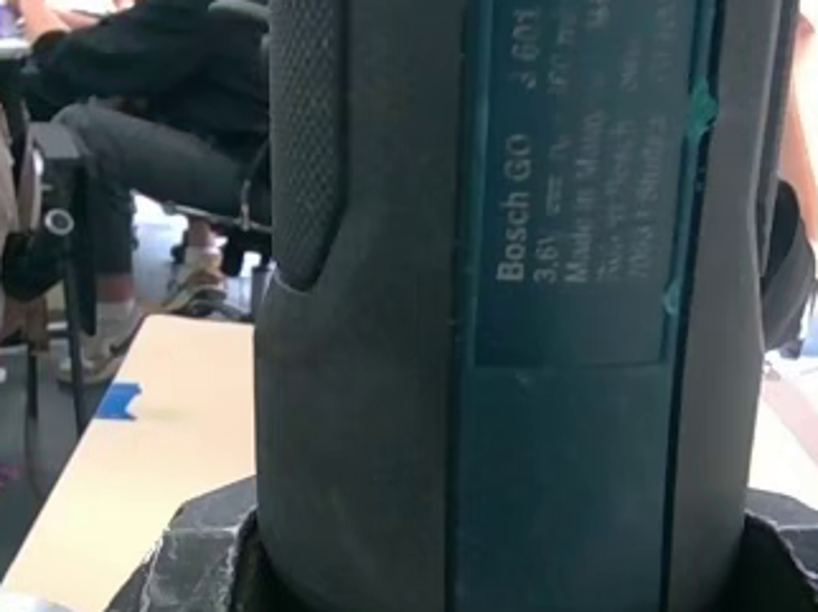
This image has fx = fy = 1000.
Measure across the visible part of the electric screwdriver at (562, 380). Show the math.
Actual span ≈ 3.5 cm
Edge pixels: (256, 373), (756, 386)
Span in pixels = sqrt((756 - 256)^2 + (386 - 373)^2) = 500 px
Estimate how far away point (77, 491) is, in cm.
42.7
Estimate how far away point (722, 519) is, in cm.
7.2
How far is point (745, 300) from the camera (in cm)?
6.6
